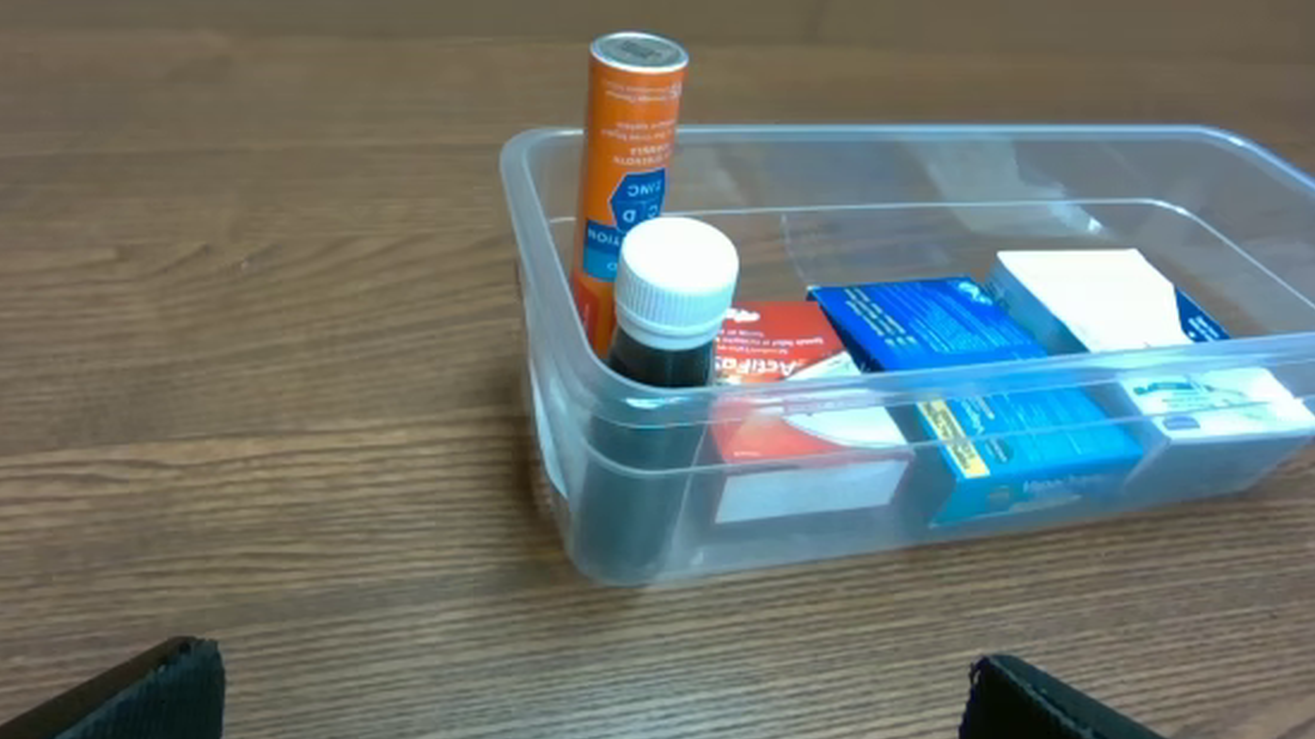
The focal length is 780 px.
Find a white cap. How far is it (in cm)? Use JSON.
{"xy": [675, 278], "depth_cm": 18.8}
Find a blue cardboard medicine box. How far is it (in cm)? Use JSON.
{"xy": [914, 324], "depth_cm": 31.6}
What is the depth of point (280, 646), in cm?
22.8
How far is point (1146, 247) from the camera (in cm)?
35.9
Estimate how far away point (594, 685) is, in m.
0.231
